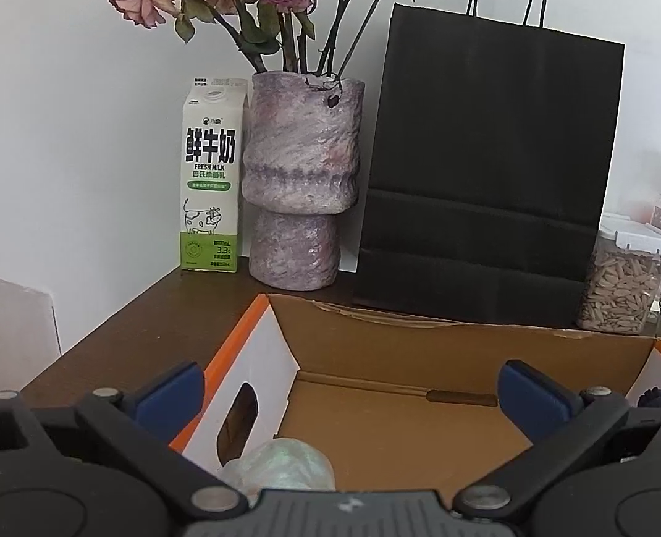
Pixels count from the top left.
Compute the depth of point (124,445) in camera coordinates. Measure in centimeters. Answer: 7.3 cm
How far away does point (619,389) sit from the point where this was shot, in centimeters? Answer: 33.7 cm
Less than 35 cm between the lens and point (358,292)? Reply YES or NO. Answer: NO
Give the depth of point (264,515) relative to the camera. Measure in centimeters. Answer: 5.6 cm
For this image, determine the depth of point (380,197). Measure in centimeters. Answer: 48.4 cm
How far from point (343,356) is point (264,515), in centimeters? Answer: 30.5 cm
